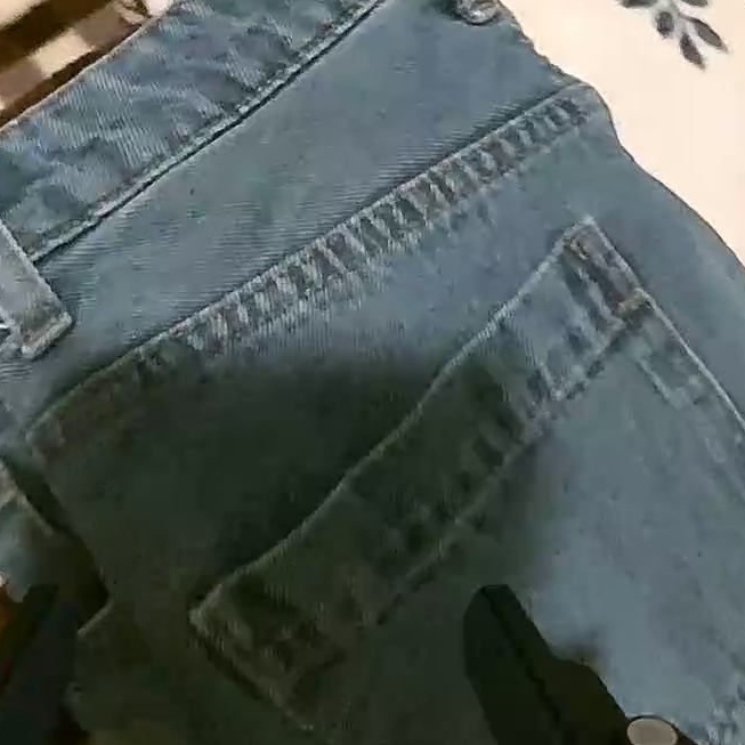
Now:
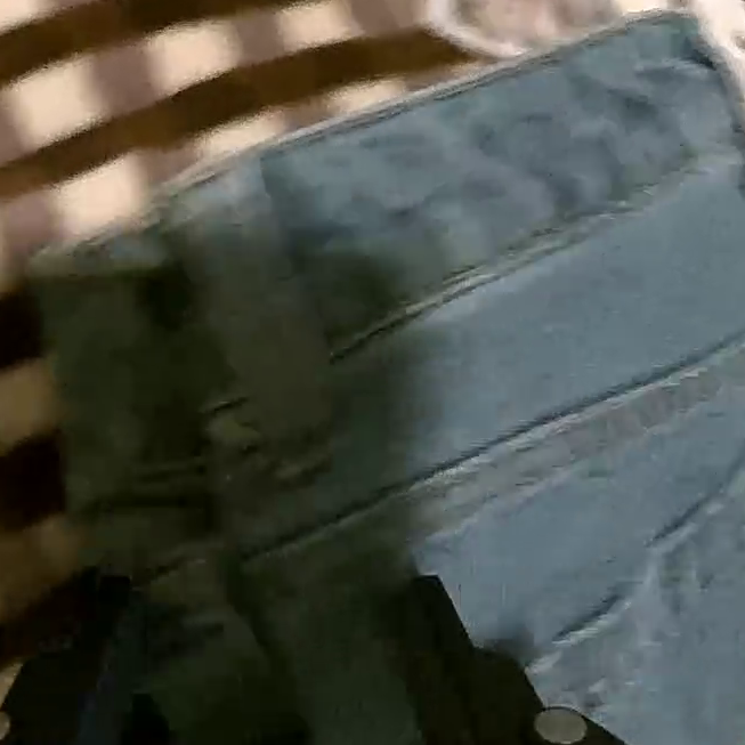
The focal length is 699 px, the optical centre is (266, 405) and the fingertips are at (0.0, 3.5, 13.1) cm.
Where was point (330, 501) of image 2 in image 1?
[72, 369]
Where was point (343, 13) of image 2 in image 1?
[77, 37]
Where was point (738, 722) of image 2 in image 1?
[673, 537]
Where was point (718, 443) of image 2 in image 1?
[499, 243]
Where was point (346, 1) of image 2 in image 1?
[79, 27]
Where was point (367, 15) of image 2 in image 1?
[97, 30]
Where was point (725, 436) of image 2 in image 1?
[505, 235]
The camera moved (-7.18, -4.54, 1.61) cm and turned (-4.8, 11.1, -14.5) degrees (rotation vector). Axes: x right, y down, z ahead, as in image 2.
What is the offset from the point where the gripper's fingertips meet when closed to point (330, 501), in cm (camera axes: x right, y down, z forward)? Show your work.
Match in image 1: (72, 369)
Lens distortion: small
With the camera's turn undone = (72, 369) rotated by (4.8, -11.1, 14.5) degrees = (-61, 235)
Shift in x = -61 - 330 = -391 px
Pixels from centre = -61 - 266 = -327 px
Depth = (focal length * move right - pixels from centre * move ahead) / shift = (699 * (-7.18) - (-327) * 1.61) / (-391) = (-5018.82 - (-526.47)) / (-391) = -4492.35 / (-391) = 11.5 cm
Right of the camera = (x - centre x) * depth / focal length = (330 - 266) * 11.5 / 699 = 1.1 cm
Down from the camera = (y - centre y) * depth / focal length = (501 - 405) * 11.5 / 699 = 1.6 cm
From the fingertips = (right, down, depth) - fingertips = (1.1, 1.6, 11.5) - (0.0, 3.5, 13.1) = (1.1, -1.9, -1.6) cm
Is that point where the fingertips would close? no
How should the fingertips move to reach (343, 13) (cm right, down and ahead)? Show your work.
Match in image 1: (77, 37)
Lens distortion: too large to triangulate
Depth: about 13.7 cm
Right of the camera: about 1.7 cm
Down from the camera: about -8.7 cm
From the fingertips = (right, down, depth) - fingertips = (1.7, -8.7, 13.7) - (0.0, 3.5, 13.1) = (1.7, -12.2, 0.6) cm
Is that point where the fingertips would close? no
